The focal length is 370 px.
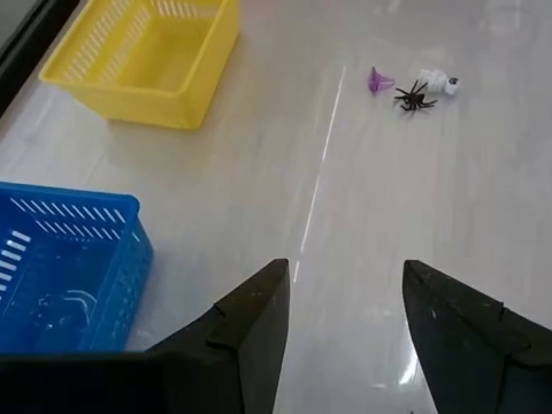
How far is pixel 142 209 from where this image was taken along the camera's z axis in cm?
29.3

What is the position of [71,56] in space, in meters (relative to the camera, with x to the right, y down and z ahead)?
(-0.157, -0.117, 0.305)

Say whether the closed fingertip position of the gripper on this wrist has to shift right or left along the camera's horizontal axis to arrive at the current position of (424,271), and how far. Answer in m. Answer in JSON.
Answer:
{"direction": "right", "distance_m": 0.017}

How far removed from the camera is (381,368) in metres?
0.220

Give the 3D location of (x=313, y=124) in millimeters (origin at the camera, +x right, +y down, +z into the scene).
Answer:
(31, -68, 306)

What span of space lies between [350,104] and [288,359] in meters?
0.205

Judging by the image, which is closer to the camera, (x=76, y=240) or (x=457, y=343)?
(x=457, y=343)

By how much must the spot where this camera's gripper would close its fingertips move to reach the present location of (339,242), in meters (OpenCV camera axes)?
(0.024, 0.004, 0.151)

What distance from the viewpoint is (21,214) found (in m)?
0.266

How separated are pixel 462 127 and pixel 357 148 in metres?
0.088

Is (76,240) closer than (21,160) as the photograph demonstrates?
Yes

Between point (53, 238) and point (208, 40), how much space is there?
18.6 centimetres

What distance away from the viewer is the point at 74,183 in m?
0.312

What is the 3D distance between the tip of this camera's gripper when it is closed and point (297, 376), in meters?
0.145

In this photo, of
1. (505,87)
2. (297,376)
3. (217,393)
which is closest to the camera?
(217,393)

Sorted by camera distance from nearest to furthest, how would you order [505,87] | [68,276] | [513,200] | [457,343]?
[457,343] → [513,200] → [68,276] → [505,87]

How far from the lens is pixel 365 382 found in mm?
218

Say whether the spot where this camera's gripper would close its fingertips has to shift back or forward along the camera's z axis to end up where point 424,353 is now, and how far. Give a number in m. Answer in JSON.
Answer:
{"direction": "back", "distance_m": 0.022}

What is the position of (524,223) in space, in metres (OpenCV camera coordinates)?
(0.175, 0.012, 0.244)

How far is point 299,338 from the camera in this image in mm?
235

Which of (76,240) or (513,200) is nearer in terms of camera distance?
(513,200)

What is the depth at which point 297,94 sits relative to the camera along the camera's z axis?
322mm

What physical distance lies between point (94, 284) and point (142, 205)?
65mm

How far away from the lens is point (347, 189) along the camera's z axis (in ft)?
0.905

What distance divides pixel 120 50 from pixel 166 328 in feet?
0.813

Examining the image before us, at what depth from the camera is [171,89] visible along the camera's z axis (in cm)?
33.9

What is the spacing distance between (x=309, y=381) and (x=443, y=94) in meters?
0.246
